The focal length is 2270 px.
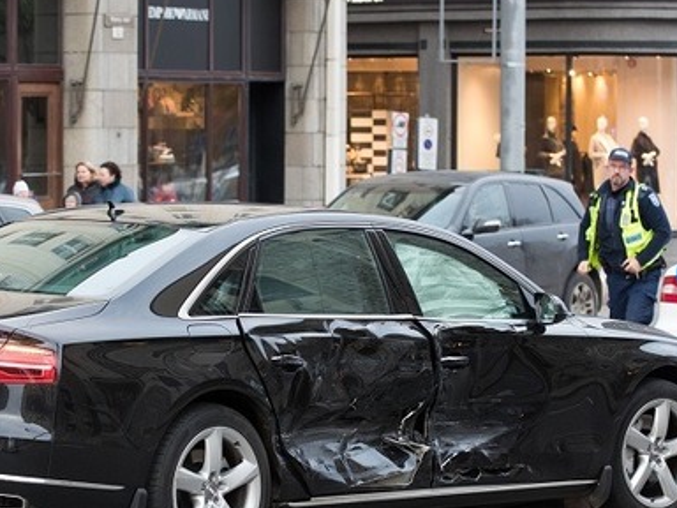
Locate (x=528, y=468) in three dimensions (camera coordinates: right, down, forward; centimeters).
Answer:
(84, 95, 1012)

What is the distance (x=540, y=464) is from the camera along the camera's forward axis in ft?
33.4

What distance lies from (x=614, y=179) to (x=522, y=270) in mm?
5287

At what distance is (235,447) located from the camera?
898 centimetres

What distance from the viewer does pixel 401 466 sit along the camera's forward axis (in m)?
9.59

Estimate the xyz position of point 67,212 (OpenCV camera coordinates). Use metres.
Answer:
(-1.21, -0.18, 10.10)

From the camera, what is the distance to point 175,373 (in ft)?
28.6

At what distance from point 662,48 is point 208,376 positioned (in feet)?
97.6

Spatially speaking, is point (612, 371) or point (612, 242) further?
point (612, 242)

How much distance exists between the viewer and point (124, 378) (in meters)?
8.56

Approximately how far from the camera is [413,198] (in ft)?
68.9

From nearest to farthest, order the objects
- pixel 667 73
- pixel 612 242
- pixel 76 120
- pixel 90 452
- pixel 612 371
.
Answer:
pixel 90 452, pixel 612 371, pixel 612 242, pixel 76 120, pixel 667 73

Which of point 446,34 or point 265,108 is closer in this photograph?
point 265,108

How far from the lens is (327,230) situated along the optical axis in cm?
975

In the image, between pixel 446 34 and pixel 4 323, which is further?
pixel 446 34

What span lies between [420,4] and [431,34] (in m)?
0.57

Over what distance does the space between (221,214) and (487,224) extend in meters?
11.3

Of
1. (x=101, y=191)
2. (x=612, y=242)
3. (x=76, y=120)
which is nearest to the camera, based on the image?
(x=612, y=242)

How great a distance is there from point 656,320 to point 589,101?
22.1 meters

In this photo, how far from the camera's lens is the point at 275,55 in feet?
101

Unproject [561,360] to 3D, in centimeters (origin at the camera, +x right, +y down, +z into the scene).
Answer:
(101, 48, 1028)

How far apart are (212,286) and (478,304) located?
152 centimetres

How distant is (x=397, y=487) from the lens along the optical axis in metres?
9.59
